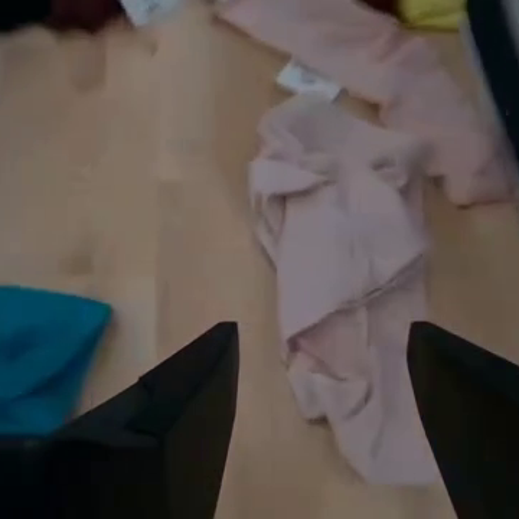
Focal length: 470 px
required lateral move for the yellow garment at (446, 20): Right.
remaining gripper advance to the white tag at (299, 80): 12.1 inches.
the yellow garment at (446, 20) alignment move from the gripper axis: 5.3 inches right / 4.4 inches up.
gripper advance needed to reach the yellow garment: 14.0 inches.
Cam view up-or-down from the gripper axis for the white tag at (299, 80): Up.
